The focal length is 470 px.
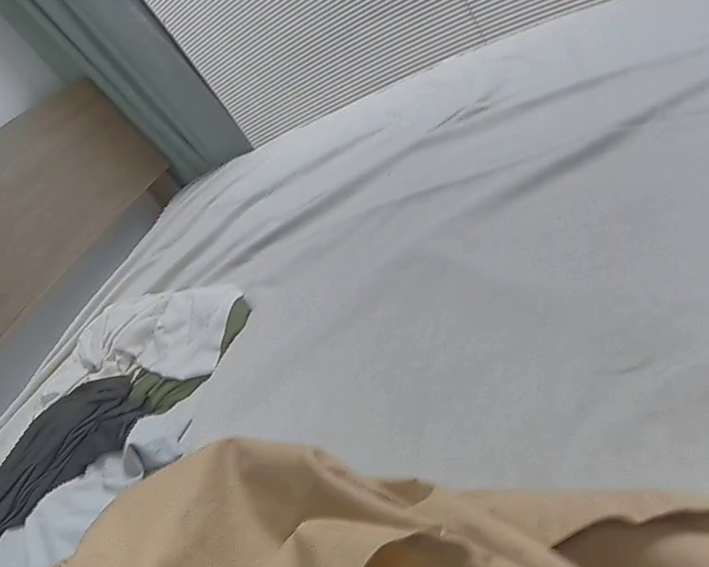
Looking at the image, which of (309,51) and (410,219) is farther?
(309,51)

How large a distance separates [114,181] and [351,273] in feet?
3.315

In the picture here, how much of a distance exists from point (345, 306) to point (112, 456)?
28.5cm

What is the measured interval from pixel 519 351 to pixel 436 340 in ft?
0.225

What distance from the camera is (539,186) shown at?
470 mm

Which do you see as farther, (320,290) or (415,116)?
(415,116)

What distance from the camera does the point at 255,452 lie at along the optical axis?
0.259 meters

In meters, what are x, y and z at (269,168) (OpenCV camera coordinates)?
(-0.183, -0.261, 1.061)

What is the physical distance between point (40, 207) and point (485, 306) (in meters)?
1.084

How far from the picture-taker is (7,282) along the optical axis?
34.35 inches

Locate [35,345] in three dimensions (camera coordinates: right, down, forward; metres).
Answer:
(-0.733, 0.123, 0.926)

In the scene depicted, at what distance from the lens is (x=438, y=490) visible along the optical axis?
219 millimetres

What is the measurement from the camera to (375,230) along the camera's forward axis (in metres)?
0.562

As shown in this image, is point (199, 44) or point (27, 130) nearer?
point (27, 130)

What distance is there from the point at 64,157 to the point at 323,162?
0.741m

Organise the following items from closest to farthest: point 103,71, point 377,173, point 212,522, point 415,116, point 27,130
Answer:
point 212,522
point 377,173
point 415,116
point 27,130
point 103,71

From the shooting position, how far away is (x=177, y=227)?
42.23 inches

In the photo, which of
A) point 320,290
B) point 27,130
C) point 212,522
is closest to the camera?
point 212,522

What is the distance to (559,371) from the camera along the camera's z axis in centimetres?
29.5

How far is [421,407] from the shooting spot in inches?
12.84

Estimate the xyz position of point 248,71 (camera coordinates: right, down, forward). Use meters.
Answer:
(-0.272, -0.612, 1.307)

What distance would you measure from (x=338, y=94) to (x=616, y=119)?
0.916 metres

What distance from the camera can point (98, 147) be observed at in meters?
1.214
